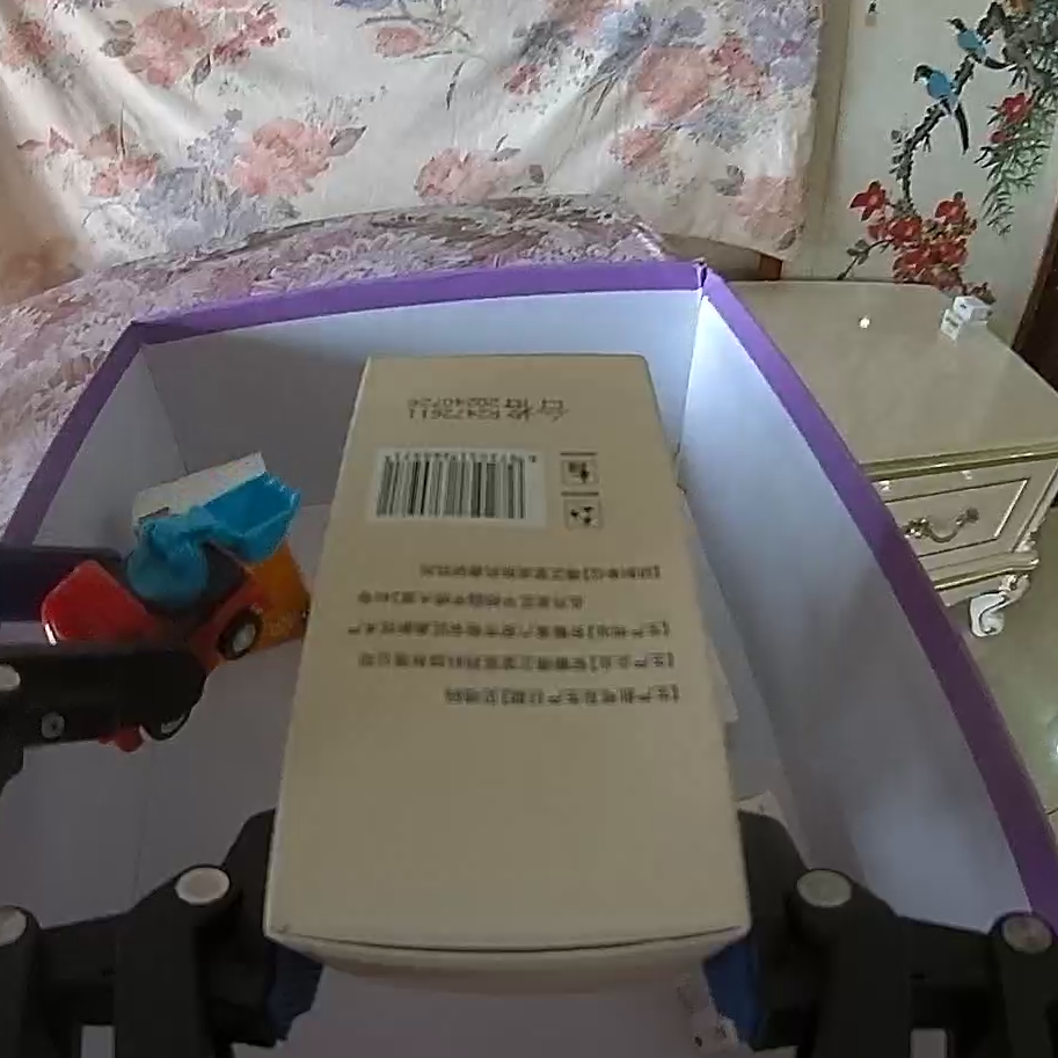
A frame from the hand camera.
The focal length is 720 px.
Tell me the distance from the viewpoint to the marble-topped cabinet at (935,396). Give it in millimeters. Around 804 millimeters.
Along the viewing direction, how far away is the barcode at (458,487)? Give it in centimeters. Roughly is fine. It's 10 centimeters away.
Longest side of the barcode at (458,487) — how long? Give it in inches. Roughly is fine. Roughly 1 inch.
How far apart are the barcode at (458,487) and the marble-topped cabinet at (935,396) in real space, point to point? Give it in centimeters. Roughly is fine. roughly 93 centimeters
